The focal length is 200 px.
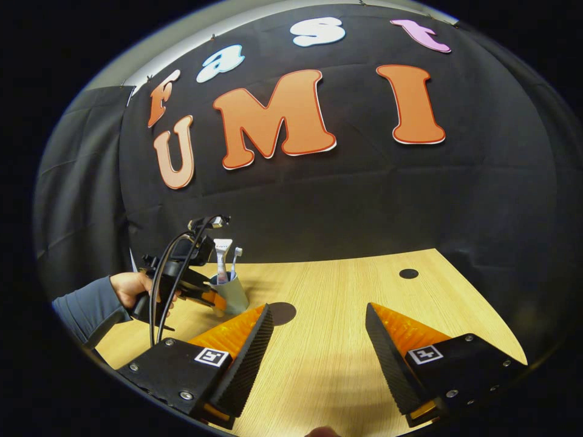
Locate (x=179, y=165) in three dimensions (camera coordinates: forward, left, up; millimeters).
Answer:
(655, 450, 238)

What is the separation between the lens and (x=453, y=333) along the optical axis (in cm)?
19.1

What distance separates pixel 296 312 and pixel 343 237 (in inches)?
11.79

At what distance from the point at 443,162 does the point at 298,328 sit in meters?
0.596

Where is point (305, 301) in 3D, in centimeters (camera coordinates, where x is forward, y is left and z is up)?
(42.6, -3.0, -22.3)

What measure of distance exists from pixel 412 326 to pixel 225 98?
0.732 metres

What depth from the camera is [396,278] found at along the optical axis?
429mm

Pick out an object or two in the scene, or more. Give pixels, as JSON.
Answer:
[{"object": "grey sleeve", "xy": [84, 306]}]

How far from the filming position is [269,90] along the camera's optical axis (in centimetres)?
45.6

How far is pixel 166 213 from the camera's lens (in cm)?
77.8

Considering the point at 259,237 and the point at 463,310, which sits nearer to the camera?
the point at 463,310

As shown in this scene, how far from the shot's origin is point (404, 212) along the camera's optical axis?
0.494 m

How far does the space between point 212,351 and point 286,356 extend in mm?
277

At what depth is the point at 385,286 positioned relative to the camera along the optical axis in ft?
1.351

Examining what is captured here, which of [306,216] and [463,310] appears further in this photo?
[306,216]

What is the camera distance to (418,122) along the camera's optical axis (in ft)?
1.244

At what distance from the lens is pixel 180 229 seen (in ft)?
2.571

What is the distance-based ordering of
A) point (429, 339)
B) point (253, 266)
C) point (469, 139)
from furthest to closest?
point (253, 266) > point (469, 139) > point (429, 339)
